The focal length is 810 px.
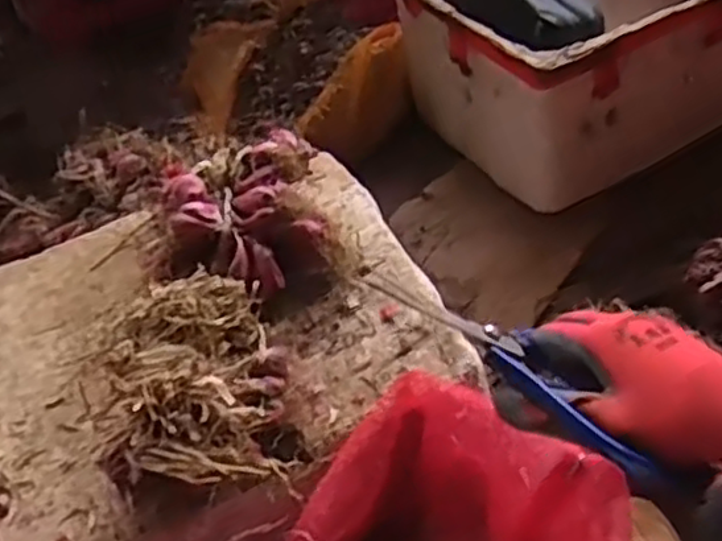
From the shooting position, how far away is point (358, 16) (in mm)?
1716

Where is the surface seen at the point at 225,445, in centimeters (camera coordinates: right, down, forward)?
(-10.8, 14.2, 69.6)

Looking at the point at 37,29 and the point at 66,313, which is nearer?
the point at 66,313

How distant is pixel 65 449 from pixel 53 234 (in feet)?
1.628

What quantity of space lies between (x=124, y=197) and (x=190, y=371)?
54.7 centimetres

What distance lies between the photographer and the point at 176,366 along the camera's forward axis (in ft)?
2.312

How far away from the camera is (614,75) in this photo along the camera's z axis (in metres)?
1.199

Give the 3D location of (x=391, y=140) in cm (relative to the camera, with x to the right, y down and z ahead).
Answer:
(6.6, -26.4, 161.6)

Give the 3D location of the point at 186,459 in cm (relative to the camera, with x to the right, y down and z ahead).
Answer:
(-13.3, 14.7, 67.2)

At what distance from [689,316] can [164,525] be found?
2.441 feet

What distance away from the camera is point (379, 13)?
168.8 centimetres

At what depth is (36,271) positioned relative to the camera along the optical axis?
0.952 m

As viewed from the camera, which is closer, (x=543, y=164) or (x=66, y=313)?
(x=66, y=313)

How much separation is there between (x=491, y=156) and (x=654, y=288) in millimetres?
380

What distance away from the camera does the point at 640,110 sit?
130.3cm

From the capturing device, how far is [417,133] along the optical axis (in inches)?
62.51

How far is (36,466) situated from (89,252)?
26.1 centimetres

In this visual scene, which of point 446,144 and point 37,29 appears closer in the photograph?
point 446,144

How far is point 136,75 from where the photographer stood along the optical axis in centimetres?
193.7

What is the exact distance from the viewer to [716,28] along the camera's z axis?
4.355 ft

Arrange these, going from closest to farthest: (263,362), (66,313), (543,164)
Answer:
(263,362) → (66,313) → (543,164)

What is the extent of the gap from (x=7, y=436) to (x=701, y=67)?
1223mm

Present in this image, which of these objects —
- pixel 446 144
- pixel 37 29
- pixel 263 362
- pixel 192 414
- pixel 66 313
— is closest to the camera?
pixel 192 414
